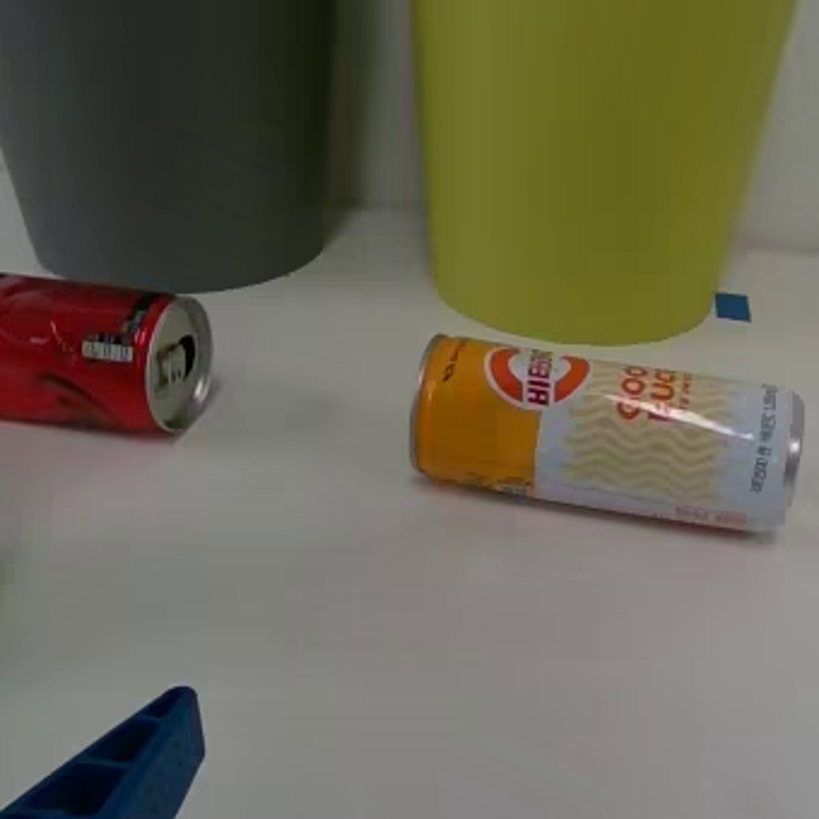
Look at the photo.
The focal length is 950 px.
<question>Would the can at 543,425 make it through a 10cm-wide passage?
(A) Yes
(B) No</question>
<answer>A</answer>
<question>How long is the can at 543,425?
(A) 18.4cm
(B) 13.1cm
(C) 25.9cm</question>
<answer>B</answer>
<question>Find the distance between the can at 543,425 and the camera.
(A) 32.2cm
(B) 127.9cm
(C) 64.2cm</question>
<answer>A</answer>
